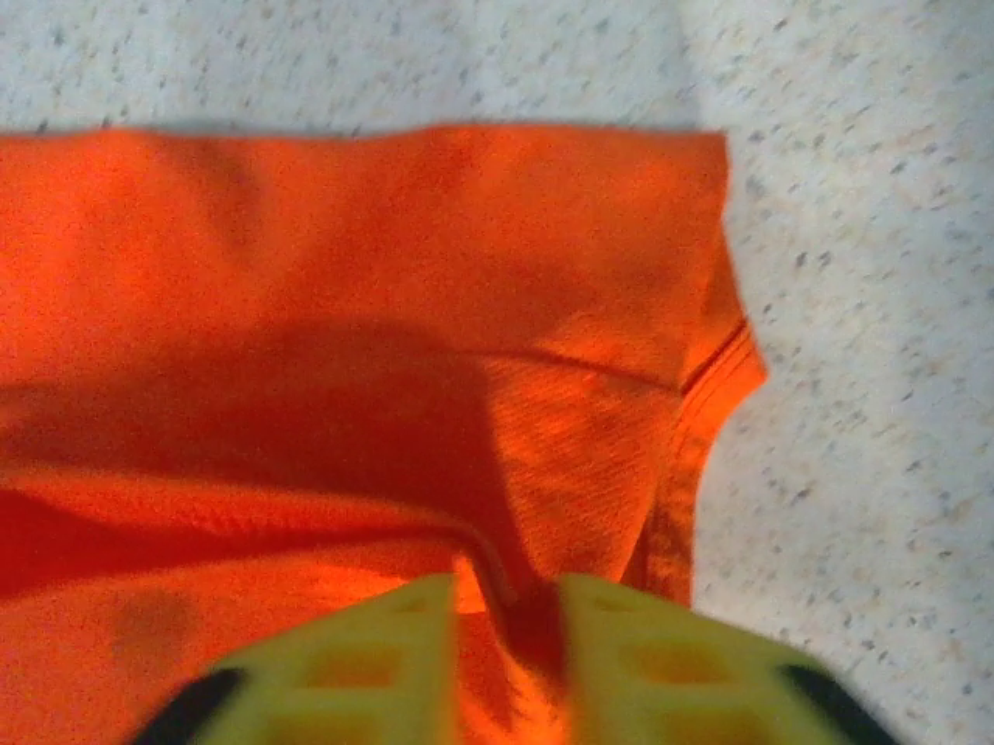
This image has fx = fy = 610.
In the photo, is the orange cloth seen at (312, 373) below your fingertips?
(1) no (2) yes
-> (1)
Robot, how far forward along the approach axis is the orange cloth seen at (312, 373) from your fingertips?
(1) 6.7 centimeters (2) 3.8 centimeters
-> (1)
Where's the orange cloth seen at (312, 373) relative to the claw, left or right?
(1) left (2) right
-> (1)
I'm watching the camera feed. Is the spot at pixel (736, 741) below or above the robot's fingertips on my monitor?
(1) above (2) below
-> (2)
